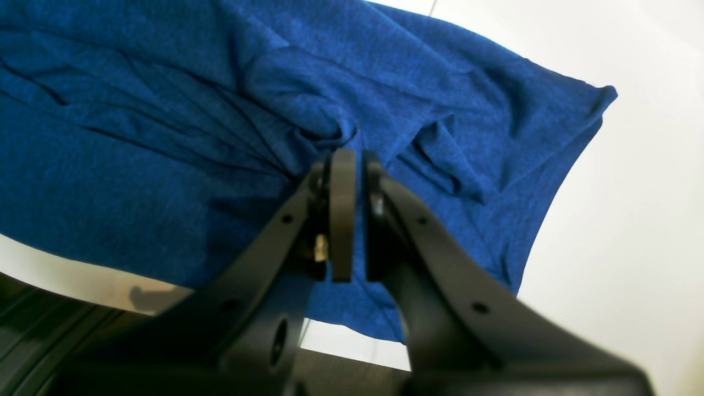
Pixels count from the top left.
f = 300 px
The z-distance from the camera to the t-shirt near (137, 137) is 17.3 cm.
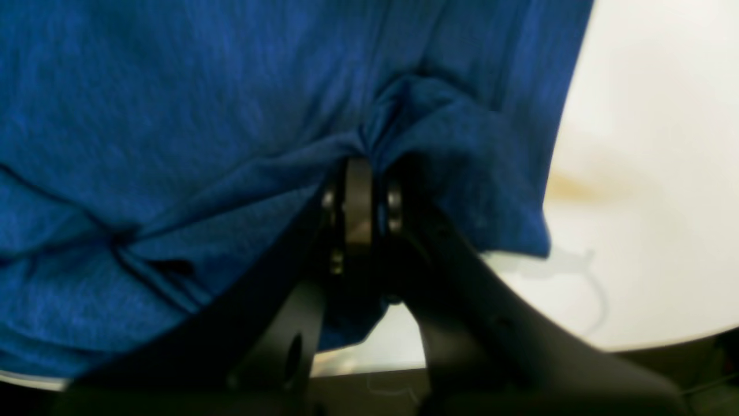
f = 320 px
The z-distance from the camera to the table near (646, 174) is 12.3 cm.
